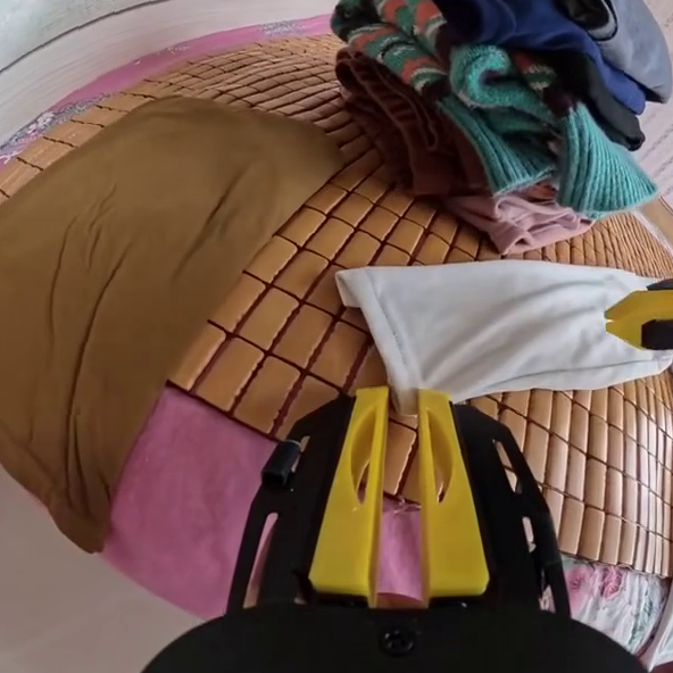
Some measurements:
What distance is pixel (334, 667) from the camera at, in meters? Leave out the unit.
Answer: 0.034
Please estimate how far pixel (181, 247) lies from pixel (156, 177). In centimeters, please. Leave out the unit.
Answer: 6.8
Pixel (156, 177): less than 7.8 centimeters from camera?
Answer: no
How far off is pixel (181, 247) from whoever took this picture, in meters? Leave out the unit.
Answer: 0.176
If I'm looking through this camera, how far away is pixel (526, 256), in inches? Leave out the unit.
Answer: 10.4
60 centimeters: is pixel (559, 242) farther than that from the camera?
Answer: no
